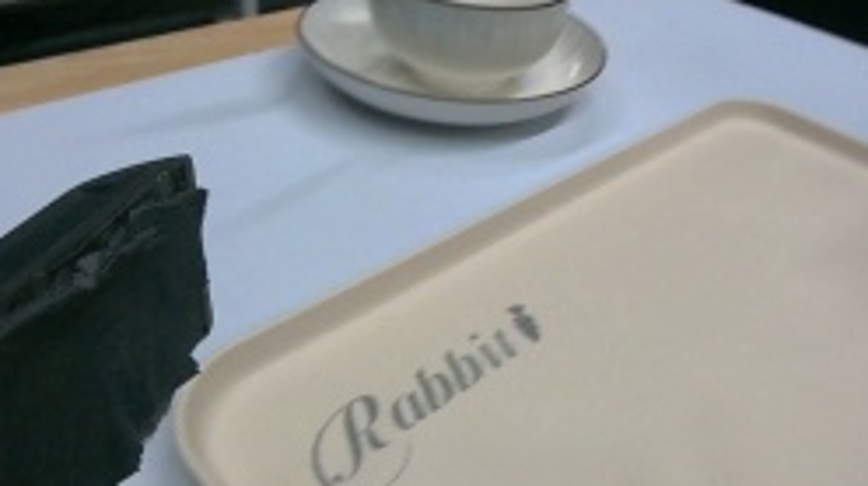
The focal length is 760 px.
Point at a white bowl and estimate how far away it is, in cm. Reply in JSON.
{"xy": [467, 12], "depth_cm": 37.5}
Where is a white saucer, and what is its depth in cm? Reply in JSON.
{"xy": [460, 103], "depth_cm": 37.7}
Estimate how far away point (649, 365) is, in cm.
27.5
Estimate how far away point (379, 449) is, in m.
0.227
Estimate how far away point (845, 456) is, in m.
0.250
